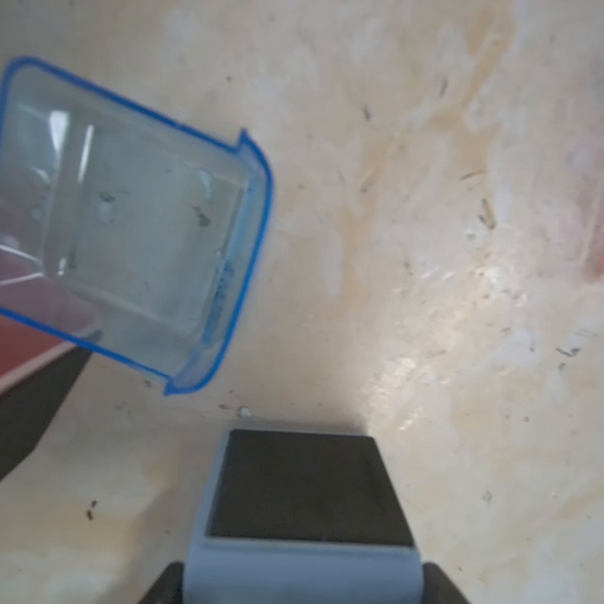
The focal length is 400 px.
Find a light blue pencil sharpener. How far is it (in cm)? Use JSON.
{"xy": [299, 489], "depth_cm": 9.7}
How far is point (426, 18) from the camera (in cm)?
9.5
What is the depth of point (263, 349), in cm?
11.6
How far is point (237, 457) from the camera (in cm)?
10.7
